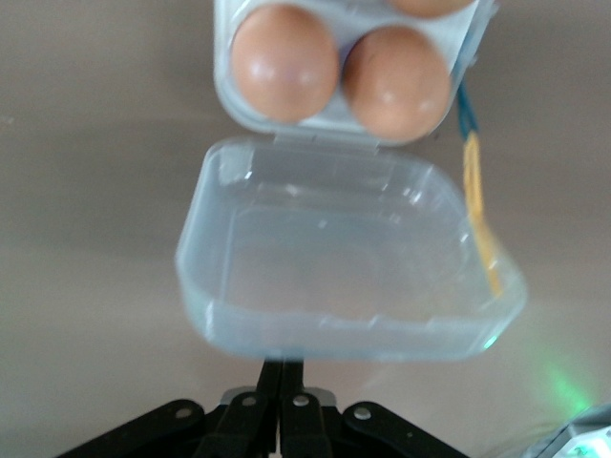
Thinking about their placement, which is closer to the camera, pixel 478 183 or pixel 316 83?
pixel 316 83

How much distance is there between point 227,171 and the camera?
200 mm

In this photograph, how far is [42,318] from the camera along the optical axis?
28.7 cm

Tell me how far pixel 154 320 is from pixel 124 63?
202mm

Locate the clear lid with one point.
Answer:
[344,272]

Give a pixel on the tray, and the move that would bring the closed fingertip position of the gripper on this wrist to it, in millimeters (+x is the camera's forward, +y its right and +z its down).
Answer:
(230, 91), offset (0, -24, -125)

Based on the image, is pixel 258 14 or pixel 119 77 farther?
pixel 119 77

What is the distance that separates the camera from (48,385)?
34.8 cm

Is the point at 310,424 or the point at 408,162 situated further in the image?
the point at 408,162

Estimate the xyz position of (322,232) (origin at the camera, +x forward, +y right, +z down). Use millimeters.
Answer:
(225, 8, 0)

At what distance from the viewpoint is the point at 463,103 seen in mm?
196

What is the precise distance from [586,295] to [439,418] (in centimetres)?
25.6

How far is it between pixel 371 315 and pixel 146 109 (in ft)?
0.588

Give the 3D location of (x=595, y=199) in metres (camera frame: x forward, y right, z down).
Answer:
(0.257, 0.201, -0.023)

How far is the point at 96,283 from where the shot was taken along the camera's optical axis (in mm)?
269

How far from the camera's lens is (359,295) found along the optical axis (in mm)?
235

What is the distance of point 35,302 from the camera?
0.276 metres

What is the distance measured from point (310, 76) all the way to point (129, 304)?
0.233 metres

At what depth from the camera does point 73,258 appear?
0.821 feet
